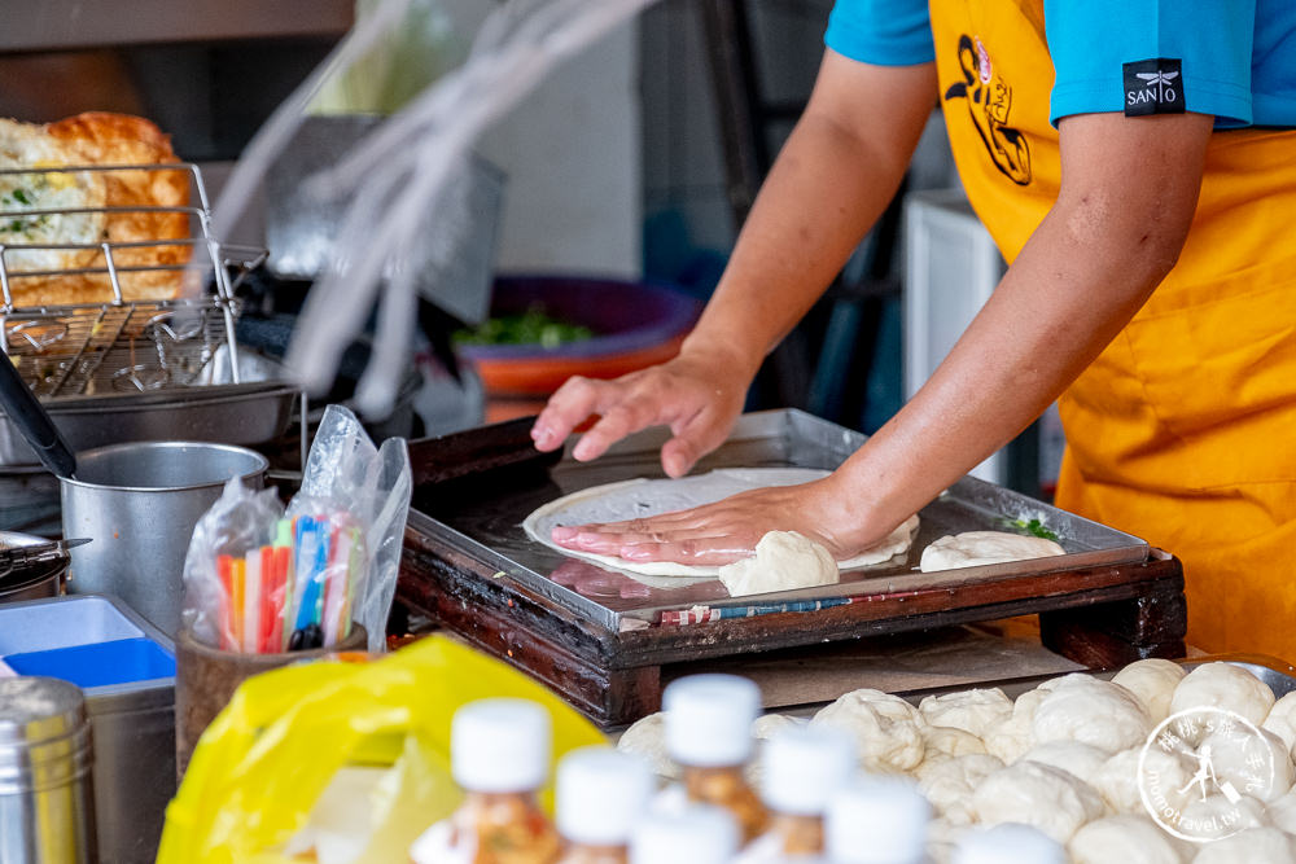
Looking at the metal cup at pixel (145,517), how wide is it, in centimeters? roughly 10.2 centimeters
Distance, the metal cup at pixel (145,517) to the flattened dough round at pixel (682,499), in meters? It comes to 0.420 meters.
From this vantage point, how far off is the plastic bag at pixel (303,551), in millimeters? About 1002 millimeters from the camera.
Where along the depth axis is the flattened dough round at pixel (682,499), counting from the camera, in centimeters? Depth: 149.1 centimeters.
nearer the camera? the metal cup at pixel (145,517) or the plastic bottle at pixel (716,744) the plastic bottle
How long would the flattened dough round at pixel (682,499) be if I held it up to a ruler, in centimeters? around 25.9 centimeters
